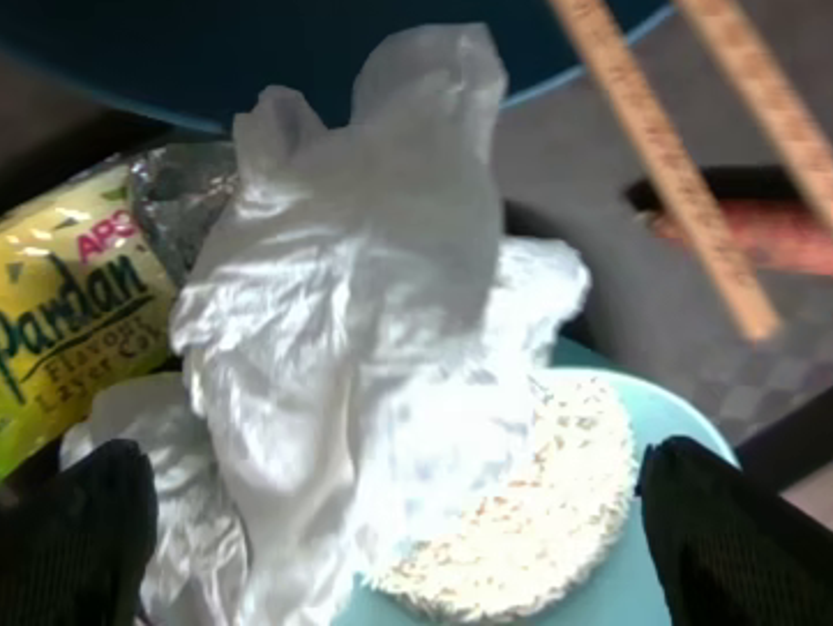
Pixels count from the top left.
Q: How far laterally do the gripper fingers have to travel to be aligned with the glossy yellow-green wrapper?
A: 9.1 cm left or so.
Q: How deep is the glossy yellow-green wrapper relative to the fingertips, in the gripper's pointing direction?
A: Roughly 8.0 cm.
